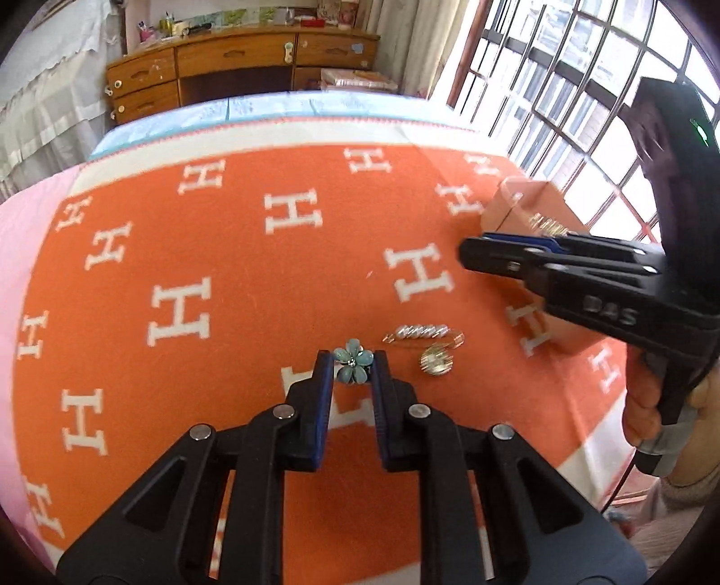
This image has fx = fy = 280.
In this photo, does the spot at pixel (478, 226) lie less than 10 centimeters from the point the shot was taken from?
no

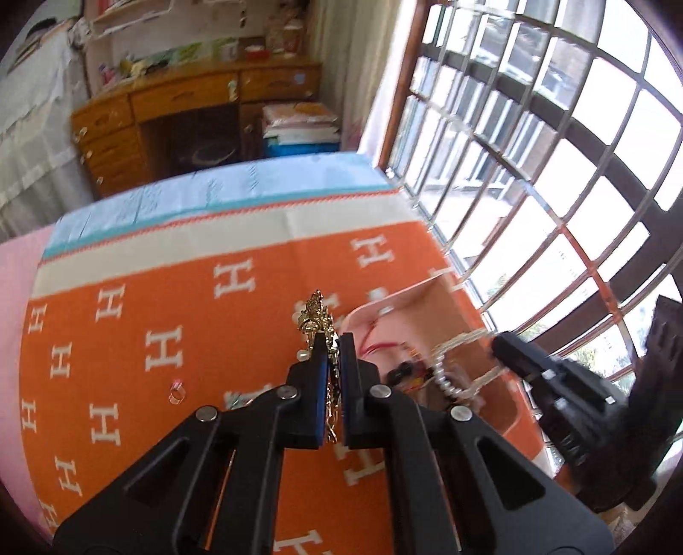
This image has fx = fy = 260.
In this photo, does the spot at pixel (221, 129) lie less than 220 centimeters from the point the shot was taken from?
yes

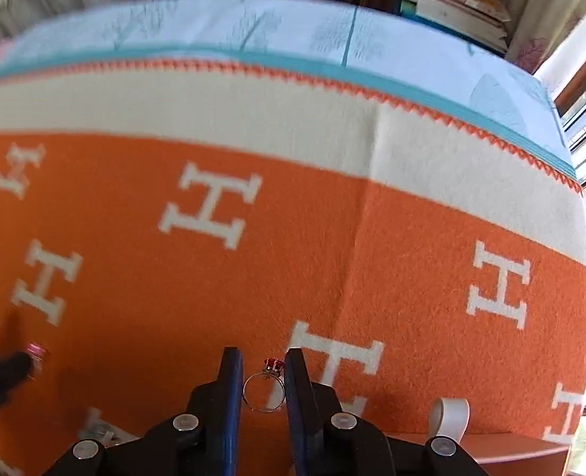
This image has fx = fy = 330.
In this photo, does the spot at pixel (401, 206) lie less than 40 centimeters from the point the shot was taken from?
yes

